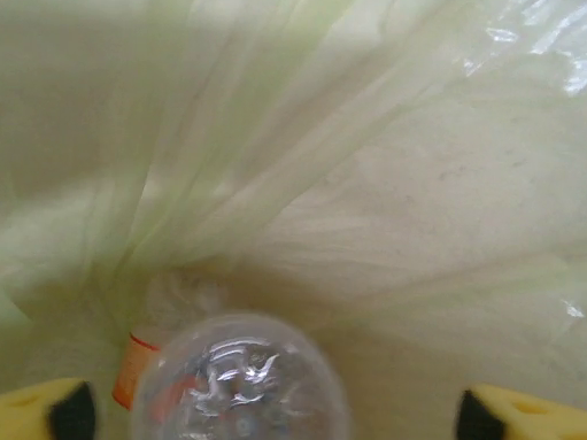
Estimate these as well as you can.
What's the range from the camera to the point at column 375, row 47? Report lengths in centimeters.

10.9

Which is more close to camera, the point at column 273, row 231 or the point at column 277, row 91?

point at column 277, row 91

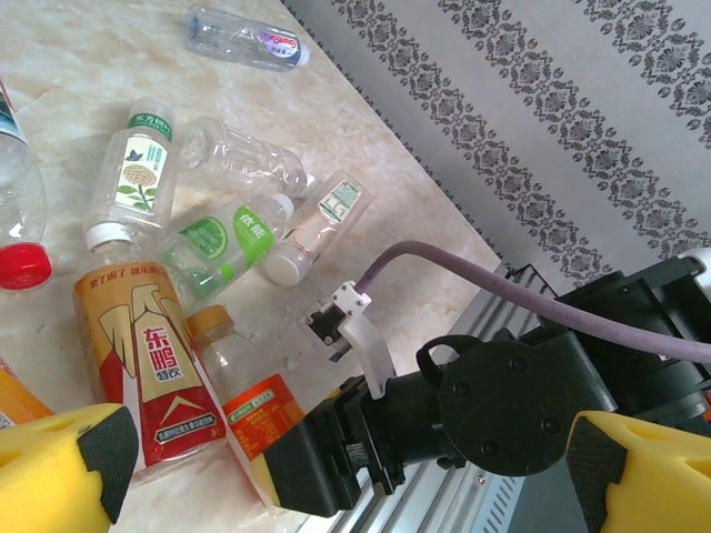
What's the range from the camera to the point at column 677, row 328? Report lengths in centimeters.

22.1

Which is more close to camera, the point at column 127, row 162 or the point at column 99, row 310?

point at column 99, row 310

